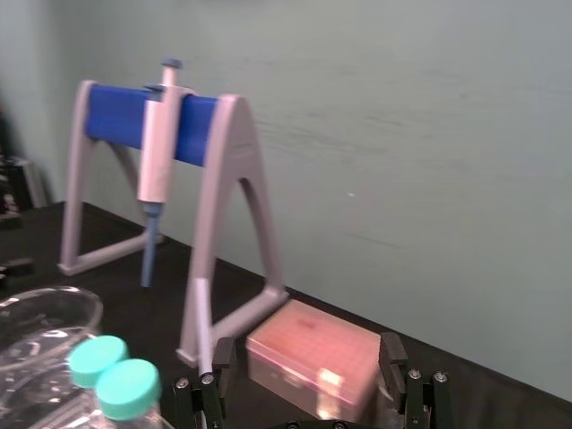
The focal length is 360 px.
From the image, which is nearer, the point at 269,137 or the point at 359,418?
the point at 359,418

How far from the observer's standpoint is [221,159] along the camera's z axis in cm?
33.8

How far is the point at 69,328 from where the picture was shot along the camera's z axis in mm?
313

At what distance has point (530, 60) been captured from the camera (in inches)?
20.11

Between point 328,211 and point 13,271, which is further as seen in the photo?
point 328,211

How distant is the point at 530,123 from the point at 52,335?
0.653 meters

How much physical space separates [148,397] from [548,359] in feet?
2.258

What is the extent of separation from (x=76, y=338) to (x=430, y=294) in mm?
628

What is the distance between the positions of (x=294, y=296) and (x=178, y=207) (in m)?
0.646

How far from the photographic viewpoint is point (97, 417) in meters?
0.234

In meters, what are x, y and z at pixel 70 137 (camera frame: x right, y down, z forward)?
(-0.778, -0.277, 1.295)

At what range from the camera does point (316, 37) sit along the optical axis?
2.209 feet

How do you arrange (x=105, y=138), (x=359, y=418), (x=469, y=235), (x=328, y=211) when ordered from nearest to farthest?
(x=359, y=418) → (x=105, y=138) → (x=469, y=235) → (x=328, y=211)

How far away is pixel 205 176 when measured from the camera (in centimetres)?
34.9

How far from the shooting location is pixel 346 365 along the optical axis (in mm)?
326

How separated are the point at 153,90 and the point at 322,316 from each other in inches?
11.36

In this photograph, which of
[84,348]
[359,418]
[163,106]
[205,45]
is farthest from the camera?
[205,45]

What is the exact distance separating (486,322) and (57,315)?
674 millimetres

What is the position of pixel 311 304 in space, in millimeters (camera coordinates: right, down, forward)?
(35, 121, 485)

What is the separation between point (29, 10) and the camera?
118.6 cm

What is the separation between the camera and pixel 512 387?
14.36 inches

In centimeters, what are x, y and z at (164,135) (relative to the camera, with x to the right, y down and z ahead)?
(-12.3, -8.0, 36.5)

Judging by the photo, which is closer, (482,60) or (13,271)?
(13,271)
